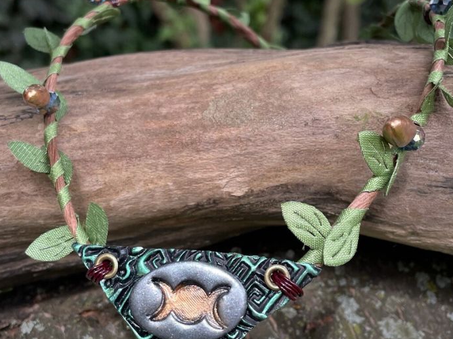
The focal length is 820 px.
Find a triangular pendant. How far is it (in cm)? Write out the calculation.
Position in the image: (190, 298)
Endpoints: (88, 277), (281, 305)
Span in pixels = √((281 - 88)² + (305 - 277)²) = 195 px
True span ≈ 6.8 cm
Depth = focal length · true span / span in pixels = 820 · 6.8 / 195 = 28.6 cm
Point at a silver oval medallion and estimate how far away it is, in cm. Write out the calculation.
Position in the image: (188, 302)
Endpoints: (129, 303), (245, 301)
Span in pixels = √((245 - 129)² + (303 - 301)²) = 116 px
True span ≈ 4.0 cm
Depth = focal length · true span / span in pixels = 820 · 4.0 / 116 = 28.3 cm
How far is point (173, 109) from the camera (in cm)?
32.3
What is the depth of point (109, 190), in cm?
31.3
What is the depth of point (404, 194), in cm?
30.5
